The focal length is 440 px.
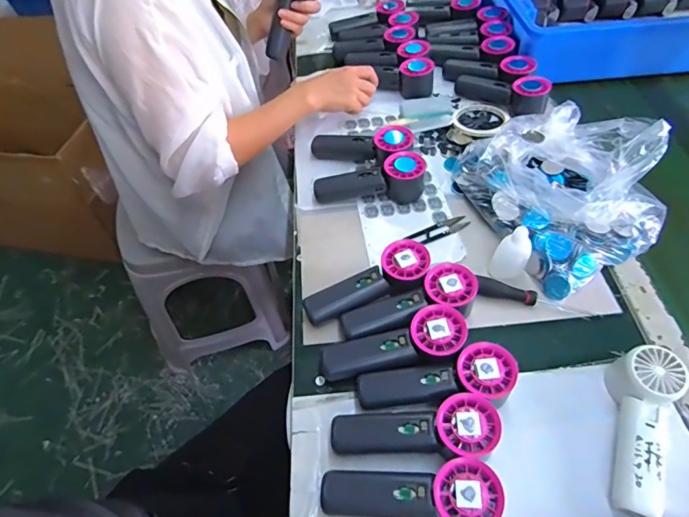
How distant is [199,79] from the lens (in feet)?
1.923

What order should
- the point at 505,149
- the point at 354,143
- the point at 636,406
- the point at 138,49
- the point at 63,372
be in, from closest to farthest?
the point at 636,406, the point at 138,49, the point at 505,149, the point at 354,143, the point at 63,372

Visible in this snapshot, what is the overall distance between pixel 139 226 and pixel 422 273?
2.016 feet

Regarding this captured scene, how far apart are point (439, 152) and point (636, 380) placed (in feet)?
1.392

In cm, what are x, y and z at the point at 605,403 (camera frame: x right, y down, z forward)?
(27.1, 15.0, 45.4)

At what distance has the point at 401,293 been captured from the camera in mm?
507

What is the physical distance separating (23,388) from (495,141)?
1.386 meters

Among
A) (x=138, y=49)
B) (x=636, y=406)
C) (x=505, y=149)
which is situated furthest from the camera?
(x=505, y=149)

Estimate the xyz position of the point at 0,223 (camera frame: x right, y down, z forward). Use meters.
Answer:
(-1.083, -0.112, 1.414)

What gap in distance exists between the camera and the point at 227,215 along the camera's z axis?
2.661 feet

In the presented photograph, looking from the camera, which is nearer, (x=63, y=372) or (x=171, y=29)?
(x=171, y=29)

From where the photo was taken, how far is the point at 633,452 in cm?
40.1

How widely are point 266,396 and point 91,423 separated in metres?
0.893

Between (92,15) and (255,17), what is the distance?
33.9 cm

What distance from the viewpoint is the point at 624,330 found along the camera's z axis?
503 mm

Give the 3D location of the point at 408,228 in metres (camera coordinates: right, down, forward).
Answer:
(0.089, -0.041, 0.612)

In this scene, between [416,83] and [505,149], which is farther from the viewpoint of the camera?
[416,83]

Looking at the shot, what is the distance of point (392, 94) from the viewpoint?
794 millimetres

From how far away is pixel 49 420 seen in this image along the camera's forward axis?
1196 mm

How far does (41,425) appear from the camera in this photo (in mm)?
1189

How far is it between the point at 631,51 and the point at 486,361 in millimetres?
682

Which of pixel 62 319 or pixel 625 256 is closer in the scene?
pixel 625 256

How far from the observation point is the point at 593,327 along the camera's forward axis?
0.504 meters
